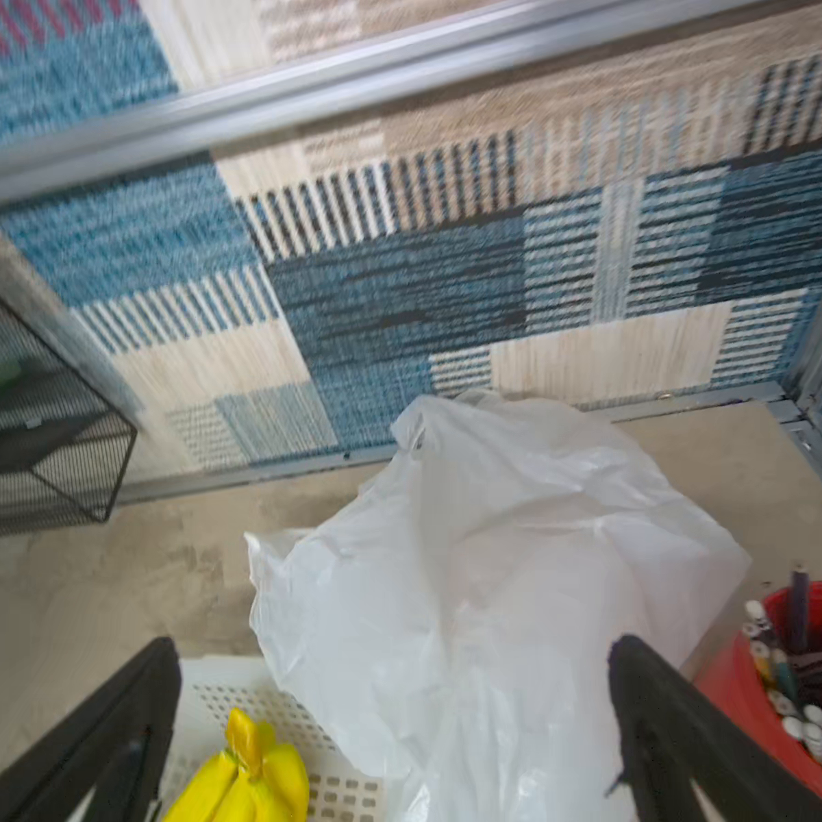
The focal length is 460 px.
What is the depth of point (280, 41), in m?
0.330
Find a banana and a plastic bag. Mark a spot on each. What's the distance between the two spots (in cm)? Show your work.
Banana: pixel (218, 772), depth: about 33.5 cm
Plastic bag: pixel (442, 614), depth: about 28.6 cm
Difference across the image: about 20.2 cm
Depth difference = 33.5 - 28.6 = 4.9 cm
Total distance = sqrt(difference across the image^2 + depth difference^2) = sqrt(20.2^2 + 4.9^2) = 20.8 cm
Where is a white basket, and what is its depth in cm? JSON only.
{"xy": [222, 683], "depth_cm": 36.1}
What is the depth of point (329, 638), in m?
0.293
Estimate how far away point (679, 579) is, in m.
0.329
